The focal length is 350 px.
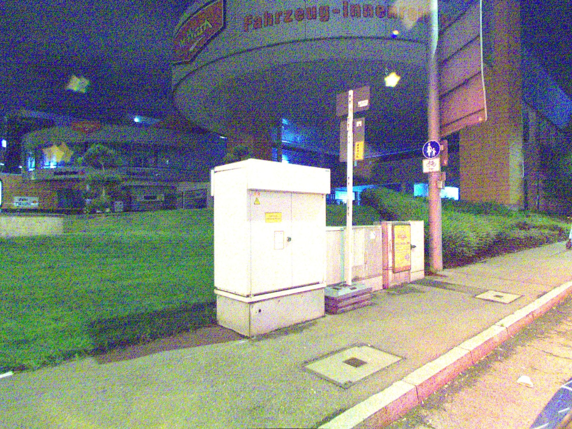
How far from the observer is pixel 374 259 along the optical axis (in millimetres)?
6197

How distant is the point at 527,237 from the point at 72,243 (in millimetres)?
17224

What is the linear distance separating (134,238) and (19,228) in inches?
79.4

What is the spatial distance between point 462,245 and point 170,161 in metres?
57.9

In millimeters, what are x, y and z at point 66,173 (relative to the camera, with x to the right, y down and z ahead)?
(-29520, -5331, 47846)

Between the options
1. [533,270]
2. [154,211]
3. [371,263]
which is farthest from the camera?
[154,211]

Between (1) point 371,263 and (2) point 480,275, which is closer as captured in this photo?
(1) point 371,263

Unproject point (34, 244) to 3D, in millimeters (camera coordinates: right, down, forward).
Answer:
(-4171, 484, 5931)

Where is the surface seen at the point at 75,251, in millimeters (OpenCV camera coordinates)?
(-3535, 598, 5992)

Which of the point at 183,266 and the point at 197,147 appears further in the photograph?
the point at 197,147

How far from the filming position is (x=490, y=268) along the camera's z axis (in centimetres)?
850

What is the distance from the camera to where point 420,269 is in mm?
7285

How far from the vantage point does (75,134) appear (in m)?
47.7

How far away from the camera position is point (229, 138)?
49.1 meters

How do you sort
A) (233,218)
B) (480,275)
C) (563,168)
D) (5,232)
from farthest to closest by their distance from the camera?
(563,168), (480,275), (5,232), (233,218)

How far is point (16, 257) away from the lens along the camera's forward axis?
5.32 metres

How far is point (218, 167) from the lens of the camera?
14.1 ft

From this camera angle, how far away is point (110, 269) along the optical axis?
5599mm

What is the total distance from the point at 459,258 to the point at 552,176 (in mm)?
28235

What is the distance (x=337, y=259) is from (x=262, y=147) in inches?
1642

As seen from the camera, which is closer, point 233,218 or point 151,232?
point 233,218

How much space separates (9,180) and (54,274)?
6102cm

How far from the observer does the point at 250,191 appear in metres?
3.90
